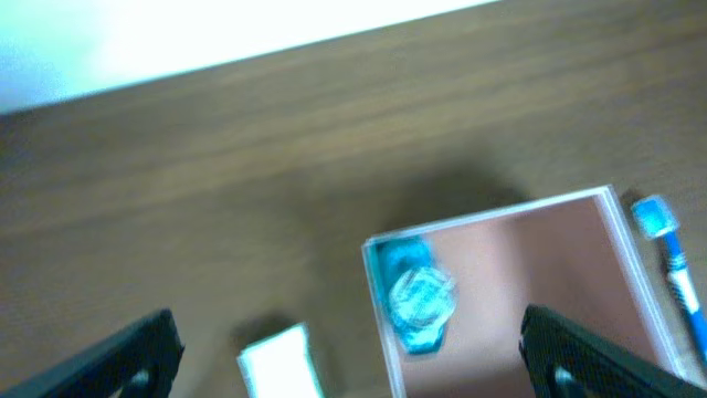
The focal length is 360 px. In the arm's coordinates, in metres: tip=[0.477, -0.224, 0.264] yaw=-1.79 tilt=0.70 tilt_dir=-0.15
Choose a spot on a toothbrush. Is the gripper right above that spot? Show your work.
Toothbrush: pixel (656, 220)
Where the gripper would land: (366, 299)
Error right in the image ~ 0.280 m
Error up in the image ~ 0.077 m
Image right, in the arm's axes = (cos(yaw), sin(yaw)) = (cos(-1.79), sin(-1.79)) = (-0.217, -0.976)
Image up, in the arm's axes = (-sin(yaw), cos(yaw)) = (0.976, -0.217)
Move = error right * image right + error up * image up = 0.280 * (-0.217, -0.976) + 0.077 * (0.976, -0.217) = (0.014, -0.290) m
Goal = tip + move = (0.477, -0.224) + (0.014, -0.290) = (0.491, -0.514) m
Distance to move = sqrt(0.014**2 + (-0.290)**2) = 0.290 m
Lined up (within 0.02 m)? 0.290 >= 0.02, so no
